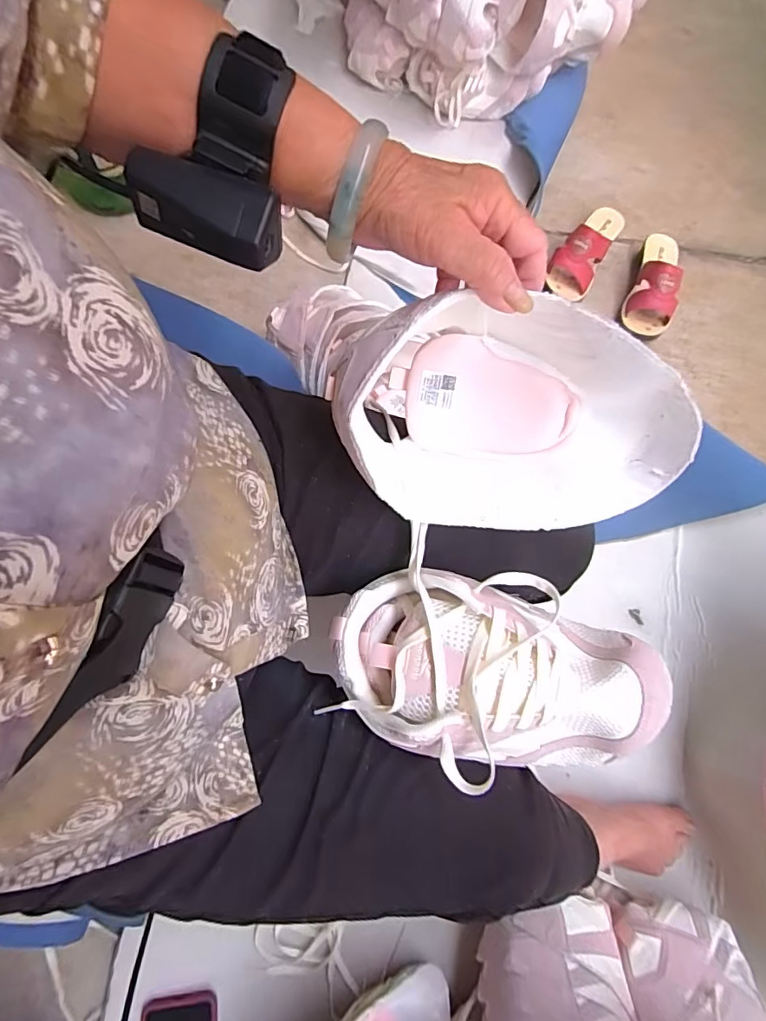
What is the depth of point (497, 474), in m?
0.26
